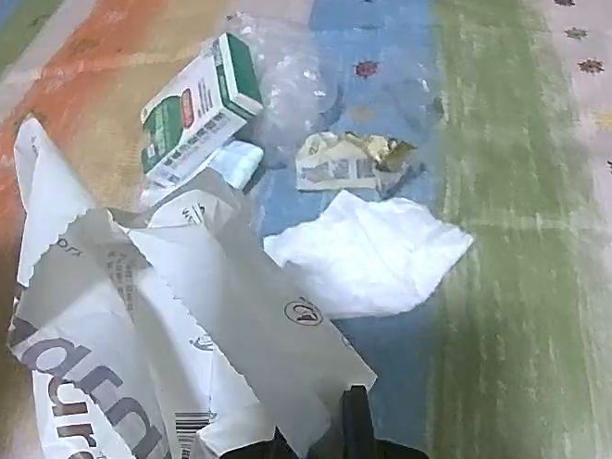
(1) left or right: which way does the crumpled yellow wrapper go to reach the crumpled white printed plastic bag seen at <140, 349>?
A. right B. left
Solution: B. left
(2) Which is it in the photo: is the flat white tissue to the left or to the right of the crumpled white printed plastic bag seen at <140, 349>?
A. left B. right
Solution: B. right
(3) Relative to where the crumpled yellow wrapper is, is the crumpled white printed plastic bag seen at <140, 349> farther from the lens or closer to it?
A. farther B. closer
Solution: B. closer
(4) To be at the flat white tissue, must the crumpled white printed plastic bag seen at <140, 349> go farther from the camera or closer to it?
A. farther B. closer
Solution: A. farther
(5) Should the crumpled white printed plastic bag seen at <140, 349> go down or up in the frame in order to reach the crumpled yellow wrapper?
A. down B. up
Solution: B. up
